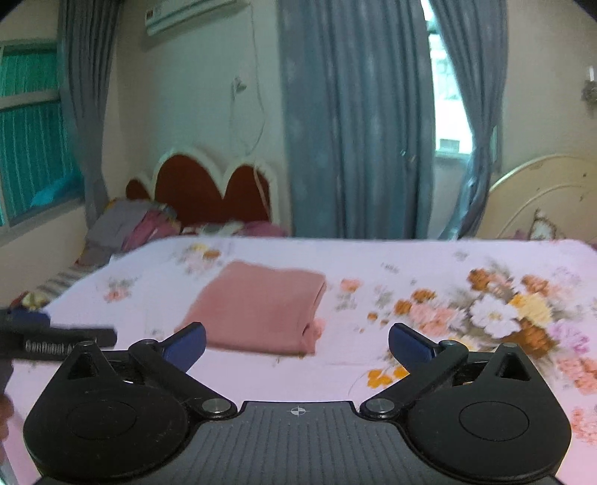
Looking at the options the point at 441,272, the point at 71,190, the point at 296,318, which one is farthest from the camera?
the point at 71,190

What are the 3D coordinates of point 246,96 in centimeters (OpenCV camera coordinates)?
(-35.6, -108.7, 162.1)

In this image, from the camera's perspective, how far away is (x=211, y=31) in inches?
57.23

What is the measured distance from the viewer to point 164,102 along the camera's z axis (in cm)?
175.4

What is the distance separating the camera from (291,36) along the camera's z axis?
1.299 meters

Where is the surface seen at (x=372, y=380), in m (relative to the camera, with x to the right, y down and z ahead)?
(0.103, 0.173, 0.358)

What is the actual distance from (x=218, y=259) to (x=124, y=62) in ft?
7.744

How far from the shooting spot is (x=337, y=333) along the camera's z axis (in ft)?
1.532

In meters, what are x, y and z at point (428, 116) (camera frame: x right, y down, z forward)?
(0.724, -0.790, 1.285)

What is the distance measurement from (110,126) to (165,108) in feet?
2.038

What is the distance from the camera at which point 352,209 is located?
1.655 m

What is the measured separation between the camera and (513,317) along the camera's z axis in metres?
0.428

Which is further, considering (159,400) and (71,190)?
(71,190)

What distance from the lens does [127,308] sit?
1.796 feet

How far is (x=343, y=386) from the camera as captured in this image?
355 mm

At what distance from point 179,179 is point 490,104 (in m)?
2.189

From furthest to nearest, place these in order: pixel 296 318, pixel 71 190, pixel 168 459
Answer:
pixel 71 190
pixel 296 318
pixel 168 459

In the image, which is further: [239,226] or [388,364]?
[239,226]

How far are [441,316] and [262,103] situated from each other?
1687 mm

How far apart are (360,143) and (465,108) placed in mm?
692

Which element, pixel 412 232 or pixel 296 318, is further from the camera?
pixel 412 232

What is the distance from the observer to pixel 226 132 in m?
1.750

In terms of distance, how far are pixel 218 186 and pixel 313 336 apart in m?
1.642
